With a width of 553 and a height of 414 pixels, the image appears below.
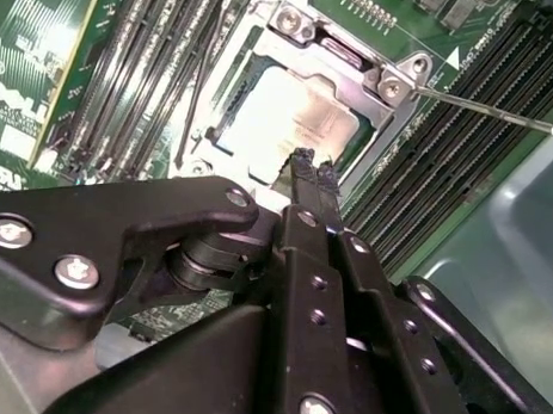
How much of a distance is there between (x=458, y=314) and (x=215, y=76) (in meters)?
0.121

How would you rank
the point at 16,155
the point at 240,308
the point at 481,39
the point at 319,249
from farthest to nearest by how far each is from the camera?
1. the point at 16,155
2. the point at 481,39
3. the point at 319,249
4. the point at 240,308

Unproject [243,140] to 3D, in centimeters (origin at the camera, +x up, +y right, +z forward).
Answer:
(2.7, -1.3, 19.0)

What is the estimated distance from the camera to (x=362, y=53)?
0.174 m

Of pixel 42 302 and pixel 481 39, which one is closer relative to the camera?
pixel 42 302

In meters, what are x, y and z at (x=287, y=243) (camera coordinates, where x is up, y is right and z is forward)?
(-0.008, 0.002, 0.104)

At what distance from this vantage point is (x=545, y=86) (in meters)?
0.183

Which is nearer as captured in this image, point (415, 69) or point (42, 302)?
point (42, 302)

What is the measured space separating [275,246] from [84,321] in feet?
0.162

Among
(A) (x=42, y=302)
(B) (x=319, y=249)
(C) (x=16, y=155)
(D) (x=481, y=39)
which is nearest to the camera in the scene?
(A) (x=42, y=302)

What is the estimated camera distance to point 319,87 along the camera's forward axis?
180 millimetres

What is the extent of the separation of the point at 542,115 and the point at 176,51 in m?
0.145

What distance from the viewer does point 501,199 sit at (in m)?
0.205

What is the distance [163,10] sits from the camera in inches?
6.71

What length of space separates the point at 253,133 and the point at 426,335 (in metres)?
0.116

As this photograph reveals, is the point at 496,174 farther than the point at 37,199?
Yes

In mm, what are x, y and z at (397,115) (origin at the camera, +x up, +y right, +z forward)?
(36, 48, 190)

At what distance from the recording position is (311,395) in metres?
0.065

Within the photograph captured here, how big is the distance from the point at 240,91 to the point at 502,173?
115 mm

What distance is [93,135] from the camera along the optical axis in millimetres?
192

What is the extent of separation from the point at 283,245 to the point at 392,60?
11.0 centimetres

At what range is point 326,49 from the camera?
0.174m

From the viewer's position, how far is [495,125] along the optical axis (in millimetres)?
191
